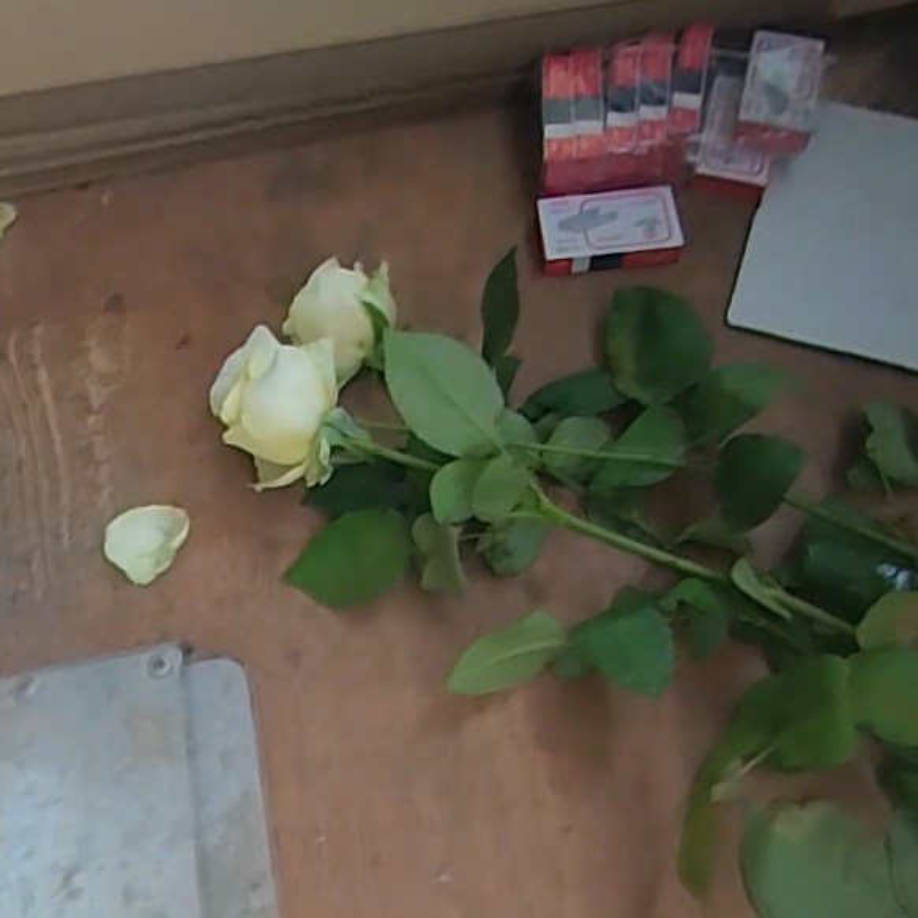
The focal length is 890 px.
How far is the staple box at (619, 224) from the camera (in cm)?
47.2
